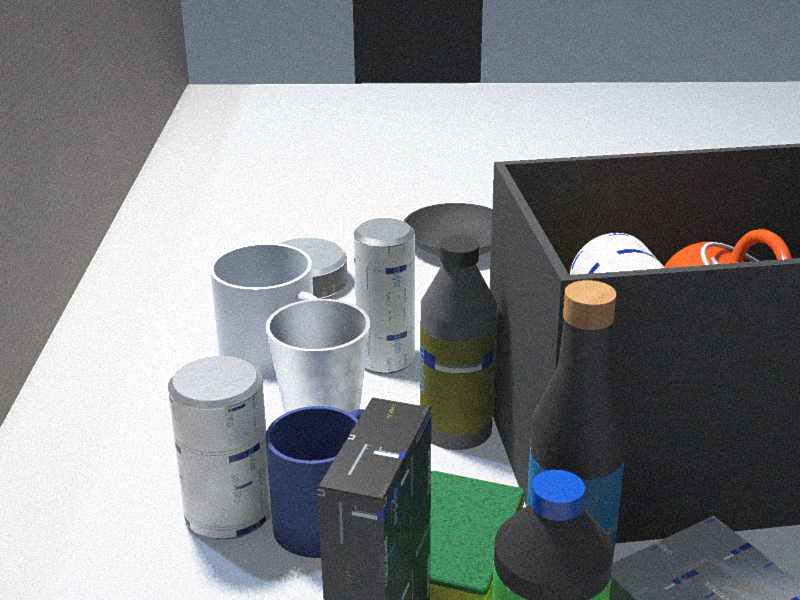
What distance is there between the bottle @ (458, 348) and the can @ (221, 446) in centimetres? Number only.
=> 20.2
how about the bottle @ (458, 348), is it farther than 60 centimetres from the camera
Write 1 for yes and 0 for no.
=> 1
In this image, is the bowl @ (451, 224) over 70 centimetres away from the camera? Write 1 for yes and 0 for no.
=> 1
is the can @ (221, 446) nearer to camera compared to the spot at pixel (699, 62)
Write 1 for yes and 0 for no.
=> 1
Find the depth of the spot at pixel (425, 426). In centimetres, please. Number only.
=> 65.8
